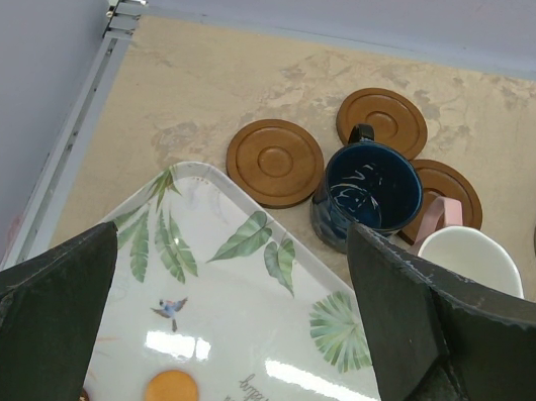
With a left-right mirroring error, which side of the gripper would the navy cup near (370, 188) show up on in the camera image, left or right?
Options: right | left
left

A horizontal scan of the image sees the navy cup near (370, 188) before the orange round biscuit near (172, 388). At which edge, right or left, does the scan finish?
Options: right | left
left

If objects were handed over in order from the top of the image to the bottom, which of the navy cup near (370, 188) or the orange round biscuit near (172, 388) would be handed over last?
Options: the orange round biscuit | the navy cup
the orange round biscuit

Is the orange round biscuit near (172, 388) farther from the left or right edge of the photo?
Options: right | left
right

